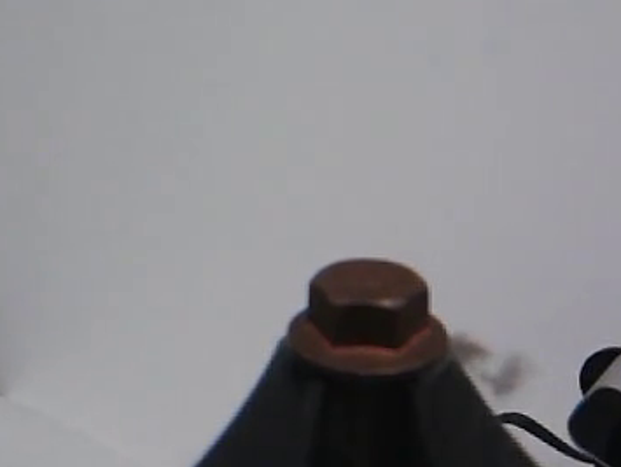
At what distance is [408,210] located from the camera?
63.5 centimetres

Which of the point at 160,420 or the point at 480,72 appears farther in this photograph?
the point at 160,420

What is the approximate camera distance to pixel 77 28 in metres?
0.70

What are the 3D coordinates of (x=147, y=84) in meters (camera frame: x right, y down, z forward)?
(-0.131, -0.120, 0.692)

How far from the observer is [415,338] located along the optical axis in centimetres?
10.9

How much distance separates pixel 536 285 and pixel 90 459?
1.374 ft

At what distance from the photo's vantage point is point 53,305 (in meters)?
0.78

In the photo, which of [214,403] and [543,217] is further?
[214,403]

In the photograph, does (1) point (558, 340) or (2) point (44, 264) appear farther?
(2) point (44, 264)

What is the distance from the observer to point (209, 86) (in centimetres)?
67.3

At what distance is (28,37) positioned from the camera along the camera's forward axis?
721 millimetres

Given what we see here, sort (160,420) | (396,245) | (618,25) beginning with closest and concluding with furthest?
1. (618,25)
2. (396,245)
3. (160,420)

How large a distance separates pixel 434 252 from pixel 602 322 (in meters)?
0.13

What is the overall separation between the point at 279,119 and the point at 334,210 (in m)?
0.08

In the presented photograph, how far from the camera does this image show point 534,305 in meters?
0.62

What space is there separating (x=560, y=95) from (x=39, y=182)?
1.447ft

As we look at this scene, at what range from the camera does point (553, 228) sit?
59.9 cm

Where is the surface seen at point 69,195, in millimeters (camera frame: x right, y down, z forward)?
(-204, -33, 743)

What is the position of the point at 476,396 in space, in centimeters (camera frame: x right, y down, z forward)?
(1.9, 1.8, 10.0)

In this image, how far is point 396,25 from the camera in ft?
1.99

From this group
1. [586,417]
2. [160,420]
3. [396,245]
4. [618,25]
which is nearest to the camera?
[586,417]

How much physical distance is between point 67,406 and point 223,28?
1.216ft

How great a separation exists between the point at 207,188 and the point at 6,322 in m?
0.24
